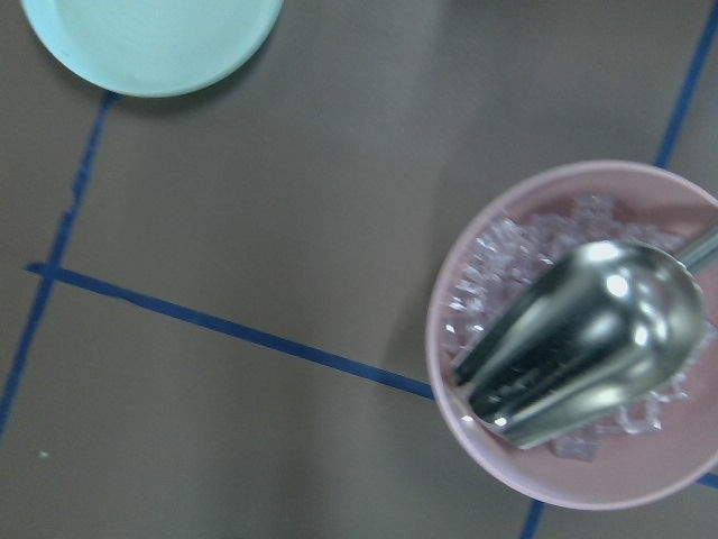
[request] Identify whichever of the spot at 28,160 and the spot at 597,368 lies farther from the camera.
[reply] spot at 28,160
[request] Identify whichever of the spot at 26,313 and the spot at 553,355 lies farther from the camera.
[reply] spot at 26,313
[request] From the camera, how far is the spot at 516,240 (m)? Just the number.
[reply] 0.346
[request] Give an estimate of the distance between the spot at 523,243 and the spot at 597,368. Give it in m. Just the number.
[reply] 0.092
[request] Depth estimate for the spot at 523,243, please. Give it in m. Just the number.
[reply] 0.348
